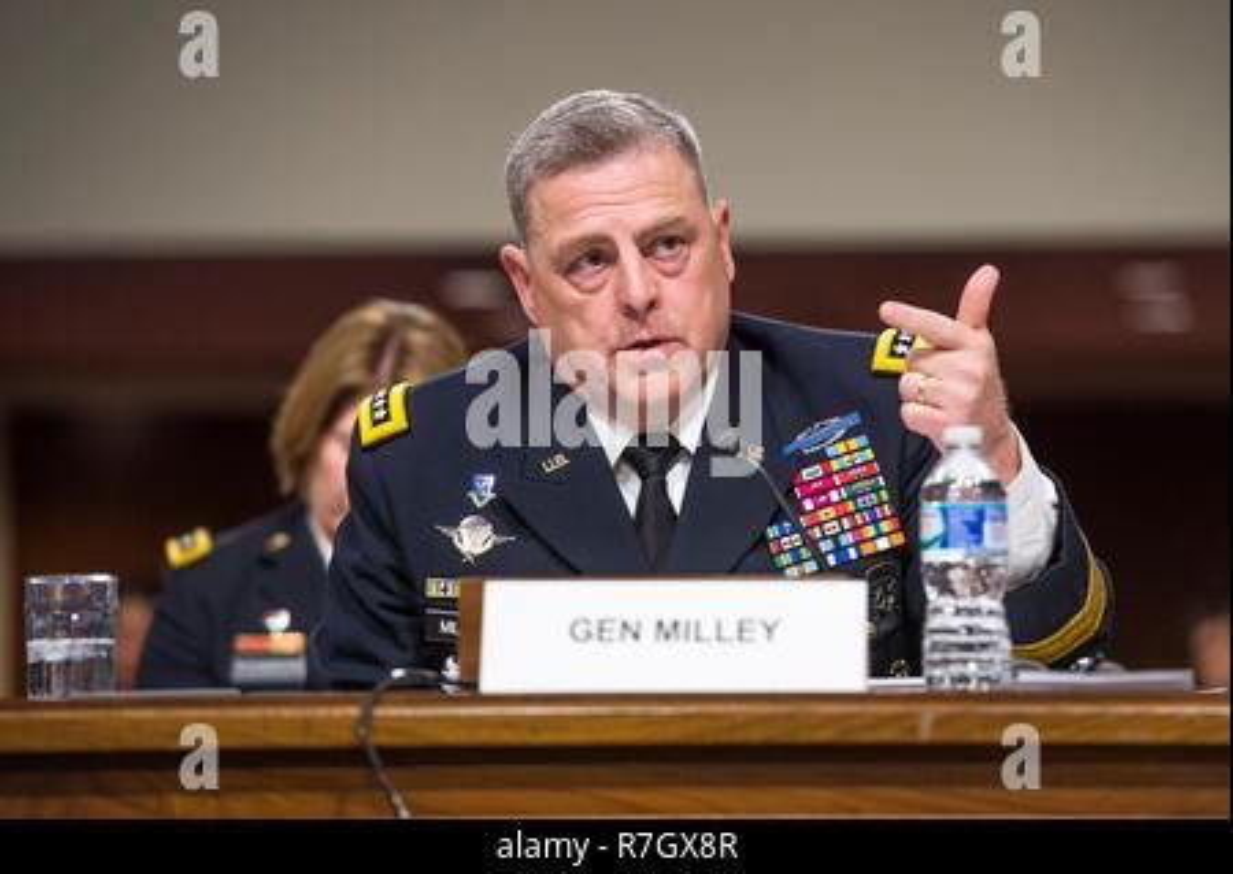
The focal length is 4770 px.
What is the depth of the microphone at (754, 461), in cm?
527.0
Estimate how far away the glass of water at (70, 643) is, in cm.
506.2
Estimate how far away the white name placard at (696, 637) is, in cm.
385.5
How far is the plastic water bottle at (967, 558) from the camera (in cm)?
431.2
